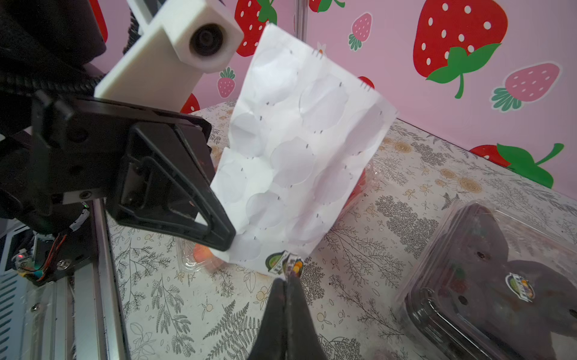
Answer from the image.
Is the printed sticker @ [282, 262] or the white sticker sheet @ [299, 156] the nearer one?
The white sticker sheet
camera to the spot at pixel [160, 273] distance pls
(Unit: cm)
About 29.5 centimeters
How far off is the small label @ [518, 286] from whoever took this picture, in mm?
About 207 millimeters
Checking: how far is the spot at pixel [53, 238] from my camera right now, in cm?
About 31.7 centimeters
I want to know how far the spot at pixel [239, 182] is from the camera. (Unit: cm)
About 11.2 centimeters
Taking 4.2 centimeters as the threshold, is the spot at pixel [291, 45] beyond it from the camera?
Yes
